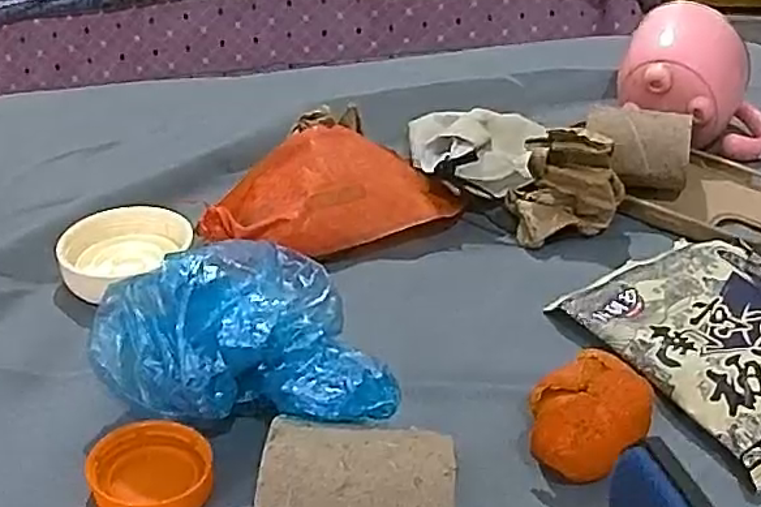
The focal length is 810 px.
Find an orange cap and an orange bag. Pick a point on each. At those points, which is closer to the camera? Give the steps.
Orange cap: at (154, 469), depth ≈ 24.8 cm
Orange bag: at (327, 193), depth ≈ 35.2 cm
Comparison: 24.8 < 35.2
Answer: orange cap
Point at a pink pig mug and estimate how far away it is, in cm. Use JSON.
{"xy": [689, 64], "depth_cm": 38.9}
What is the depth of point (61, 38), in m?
1.16
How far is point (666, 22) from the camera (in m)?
0.41
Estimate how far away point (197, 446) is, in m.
0.25
